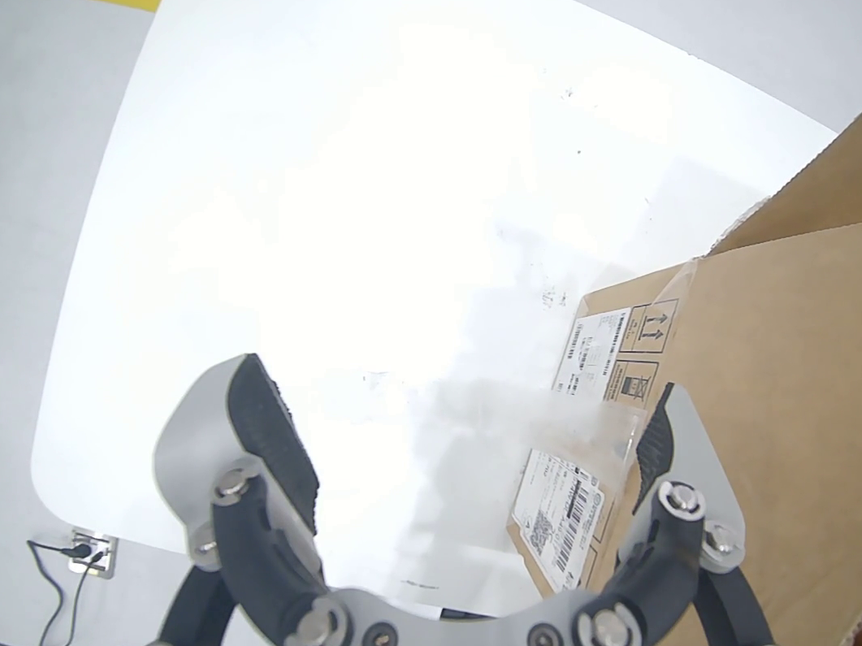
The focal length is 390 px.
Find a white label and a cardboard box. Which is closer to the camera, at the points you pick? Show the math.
White label: pixel (557, 506), depth ≈ 28.4 cm
Cardboard box: pixel (832, 342), depth ≈ 12.6 cm
Comparison: 12.6 < 28.4
Closer to the camera: cardboard box
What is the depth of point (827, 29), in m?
1.059
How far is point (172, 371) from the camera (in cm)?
32.3
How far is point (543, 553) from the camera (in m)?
0.284
